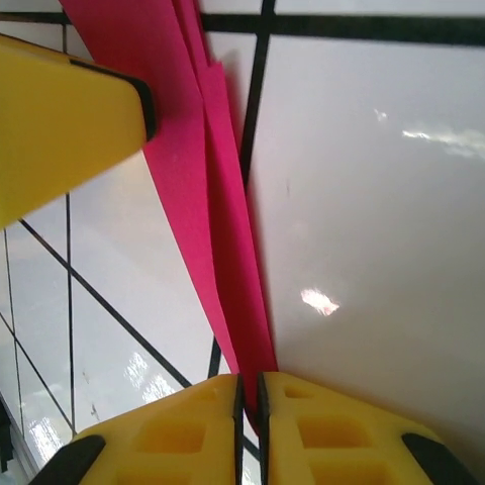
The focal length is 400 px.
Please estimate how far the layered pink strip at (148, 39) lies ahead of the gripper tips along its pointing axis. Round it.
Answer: 0.05 m.
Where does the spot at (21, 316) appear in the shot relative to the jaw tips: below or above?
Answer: Above.
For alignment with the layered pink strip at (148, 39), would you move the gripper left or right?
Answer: Left.
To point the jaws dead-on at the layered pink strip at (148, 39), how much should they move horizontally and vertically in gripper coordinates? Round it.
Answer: 0.03 m left and 0.07 m up.
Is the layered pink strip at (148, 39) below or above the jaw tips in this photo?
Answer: Above.
